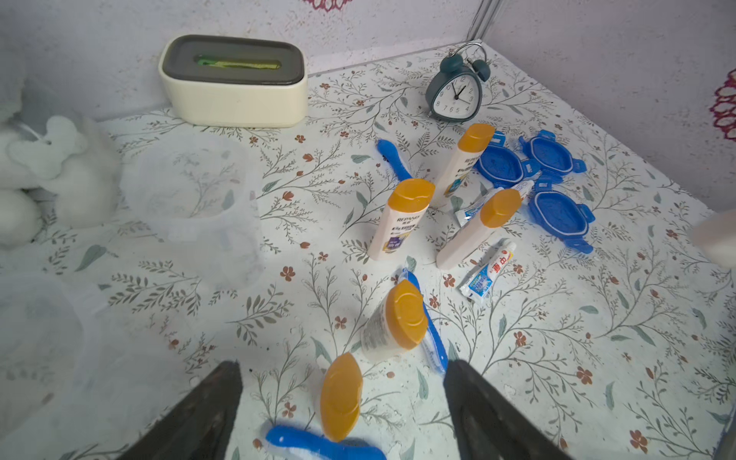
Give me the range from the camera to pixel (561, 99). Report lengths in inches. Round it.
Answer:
24in
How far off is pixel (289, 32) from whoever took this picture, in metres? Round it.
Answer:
0.45m
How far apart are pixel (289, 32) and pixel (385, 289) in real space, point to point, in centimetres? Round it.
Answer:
44cm
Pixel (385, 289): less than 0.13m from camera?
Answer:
No
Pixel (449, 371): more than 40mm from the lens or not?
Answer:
Yes
